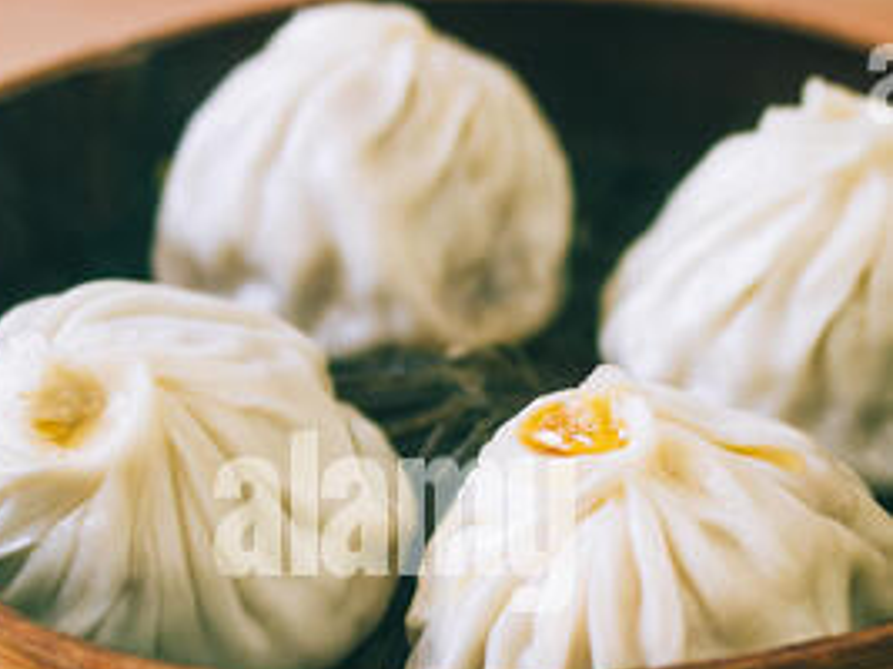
The real width of the white dumpling located at (372, 185) is roughly 0.054 m.
The real-world length of the orange crab roe filling located at (573, 429) comes to approximately 0.011 m.
Measured point to point, the orange crab roe filling located at (573, 429) and the white dumpling located at (372, 185) are 0.078 m apart.
The camera sees the white dumpling located at (372, 185) at a depth of 0.346 m.
